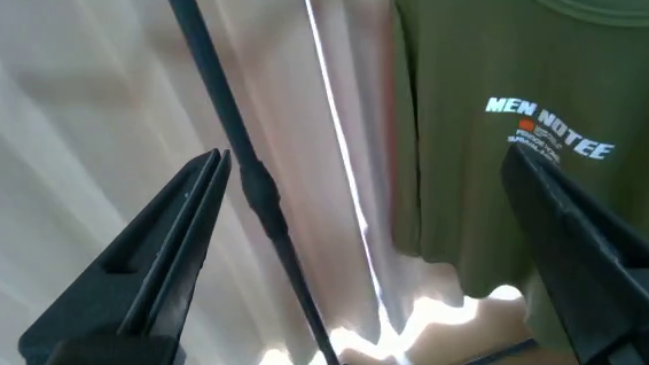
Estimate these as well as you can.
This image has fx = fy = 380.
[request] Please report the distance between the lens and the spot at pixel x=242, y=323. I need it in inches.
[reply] 38.8 inches
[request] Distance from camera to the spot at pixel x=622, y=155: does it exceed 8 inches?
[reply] Yes
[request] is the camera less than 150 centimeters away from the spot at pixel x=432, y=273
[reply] Yes
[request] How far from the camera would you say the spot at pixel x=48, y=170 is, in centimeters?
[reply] 58.0 centimeters
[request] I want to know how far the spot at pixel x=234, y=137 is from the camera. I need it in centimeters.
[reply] 34.7 centimeters
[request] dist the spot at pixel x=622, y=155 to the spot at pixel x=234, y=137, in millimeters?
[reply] 369 millimeters
